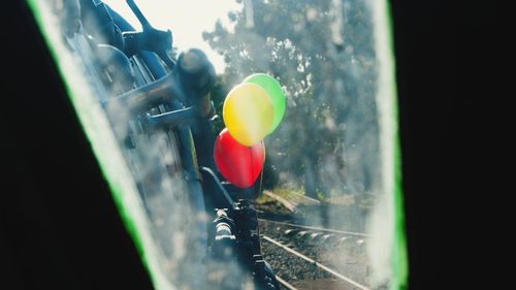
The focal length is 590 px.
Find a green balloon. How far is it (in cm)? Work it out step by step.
Position in the image: (271, 94)
Endpoints: (260, 73), (281, 120)
Apparent size = sqrt((281 - 260)^2 + (120 - 73)^2) = 51 px
Physical size: about 24.5 cm
Distance = focal length * physical size / apparent size = 590 * 24.5 / 51 = 283.4 cm
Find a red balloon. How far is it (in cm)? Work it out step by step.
Position in the image: (238, 159)
Endpoints: (217, 139), (257, 178)
Apparent size = sqrt((257 - 217)^2 + (178 - 139)^2) = 56 px
Physical size: about 27.3 cm
Distance = focal length * physical size / apparent size = 590 * 27.3 / 56 = 287.6 cm
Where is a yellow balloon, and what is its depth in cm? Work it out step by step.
Position in the image: (248, 114)
Endpoints: (246, 83), (250, 145)
Apparent size = sqrt((250 - 246)^2 + (145 - 83)^2) = 62 px
Physical size: about 27.1 cm
Distance = focal length * physical size / apparent size = 590 * 27.1 / 62 = 257.9 cm
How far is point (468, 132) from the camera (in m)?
1.364
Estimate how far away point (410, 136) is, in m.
1.386
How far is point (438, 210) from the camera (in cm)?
138.5
